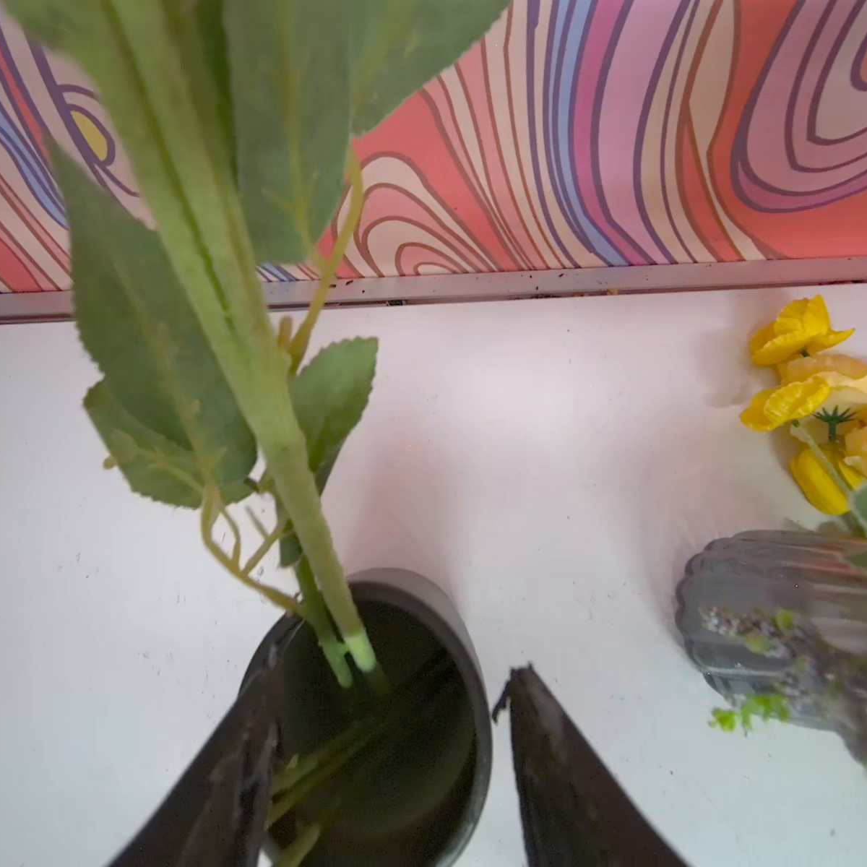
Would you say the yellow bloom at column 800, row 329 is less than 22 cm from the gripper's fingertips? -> No.
